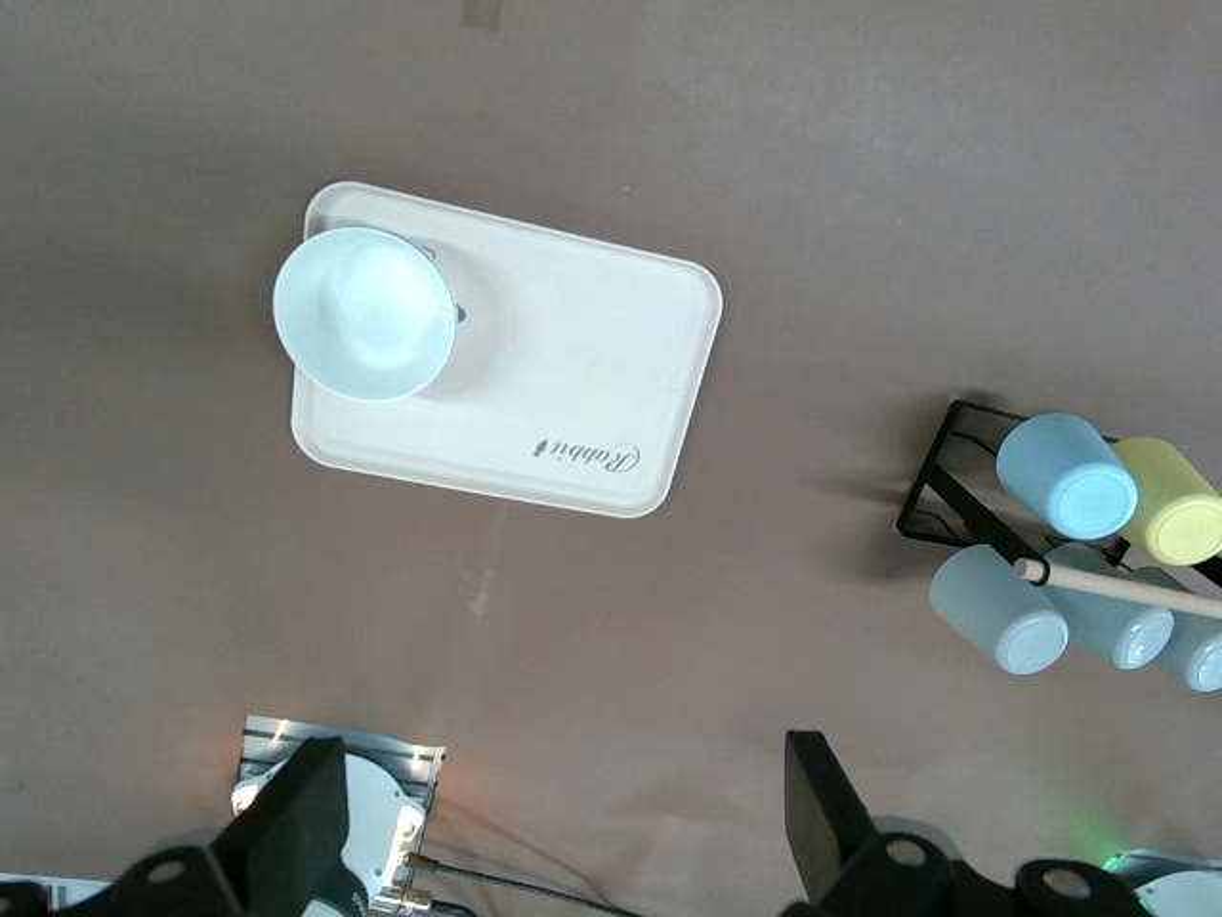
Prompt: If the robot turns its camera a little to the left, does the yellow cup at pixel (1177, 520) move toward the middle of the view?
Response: no

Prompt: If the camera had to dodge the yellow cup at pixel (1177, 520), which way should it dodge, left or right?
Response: left

